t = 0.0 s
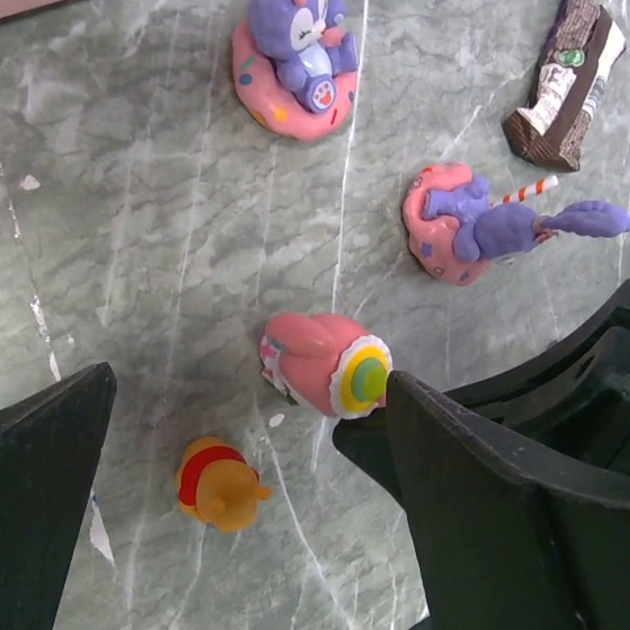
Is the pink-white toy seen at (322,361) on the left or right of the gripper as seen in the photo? Easy: right.
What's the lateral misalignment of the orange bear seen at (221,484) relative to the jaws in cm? 1.0 cm to the left.
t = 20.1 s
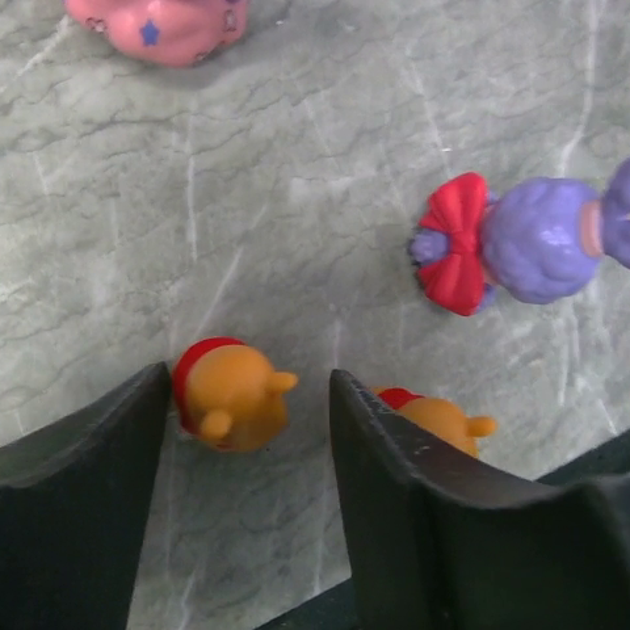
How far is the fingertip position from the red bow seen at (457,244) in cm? Close to 7.7 cm.
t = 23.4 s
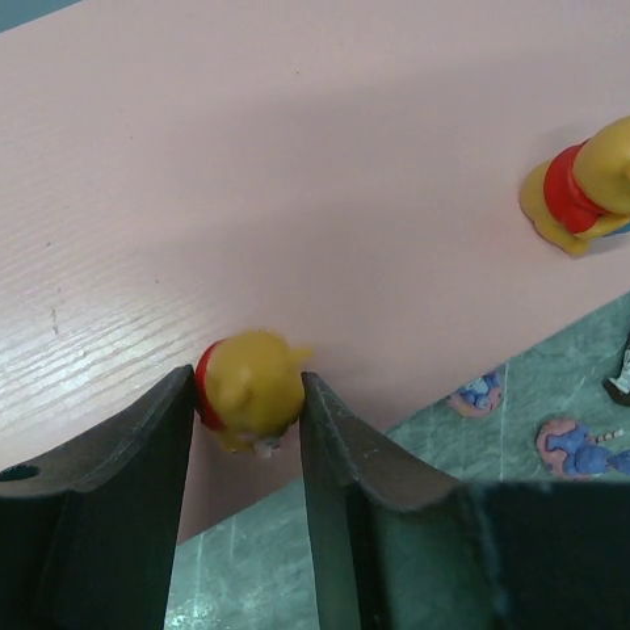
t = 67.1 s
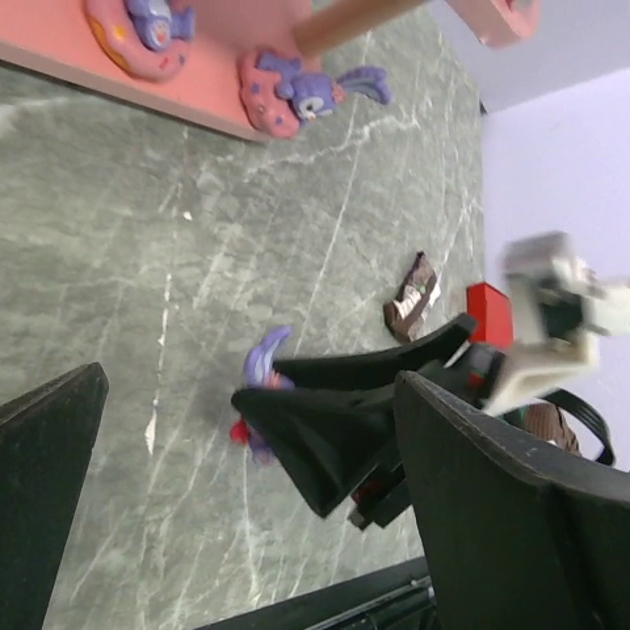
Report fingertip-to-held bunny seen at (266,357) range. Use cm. I'd put it at 16.6 cm.
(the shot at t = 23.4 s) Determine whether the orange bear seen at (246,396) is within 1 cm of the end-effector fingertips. Nope
